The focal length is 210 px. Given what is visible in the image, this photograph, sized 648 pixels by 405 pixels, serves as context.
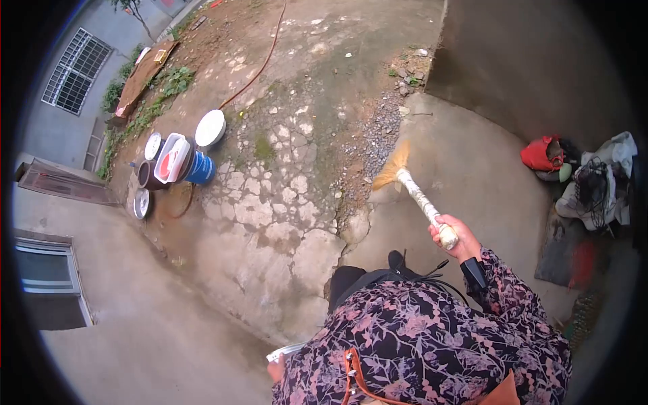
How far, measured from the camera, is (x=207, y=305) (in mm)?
1373

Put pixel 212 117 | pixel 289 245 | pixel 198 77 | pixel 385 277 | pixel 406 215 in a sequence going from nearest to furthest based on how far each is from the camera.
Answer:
pixel 385 277
pixel 406 215
pixel 289 245
pixel 212 117
pixel 198 77

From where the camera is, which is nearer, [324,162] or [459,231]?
[459,231]

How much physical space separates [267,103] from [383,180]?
1.339 m

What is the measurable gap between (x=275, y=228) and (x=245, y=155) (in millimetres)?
686

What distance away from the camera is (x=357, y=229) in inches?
54.97

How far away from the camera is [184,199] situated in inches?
67.42

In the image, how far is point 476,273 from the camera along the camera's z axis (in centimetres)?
30.0

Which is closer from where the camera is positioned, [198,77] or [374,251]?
[374,251]

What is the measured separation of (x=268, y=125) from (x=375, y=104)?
0.896 meters

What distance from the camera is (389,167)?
3.288 ft

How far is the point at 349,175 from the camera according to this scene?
146.4 centimetres

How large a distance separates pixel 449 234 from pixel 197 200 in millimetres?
2011

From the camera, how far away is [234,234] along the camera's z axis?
5.075 feet

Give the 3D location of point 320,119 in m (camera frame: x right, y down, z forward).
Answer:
(-0.079, -0.651, 1.526)

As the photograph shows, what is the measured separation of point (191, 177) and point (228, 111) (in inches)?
29.65

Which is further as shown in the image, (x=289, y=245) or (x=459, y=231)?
(x=289, y=245)

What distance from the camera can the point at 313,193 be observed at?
1.480m

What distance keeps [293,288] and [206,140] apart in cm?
148.1

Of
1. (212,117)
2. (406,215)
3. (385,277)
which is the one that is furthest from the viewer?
(212,117)

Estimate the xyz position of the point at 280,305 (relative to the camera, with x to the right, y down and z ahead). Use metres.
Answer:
(-0.386, 0.790, 1.427)

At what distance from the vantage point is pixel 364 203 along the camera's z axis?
1.415 m

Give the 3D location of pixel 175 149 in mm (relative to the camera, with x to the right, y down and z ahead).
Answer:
(-1226, -425, 1255)
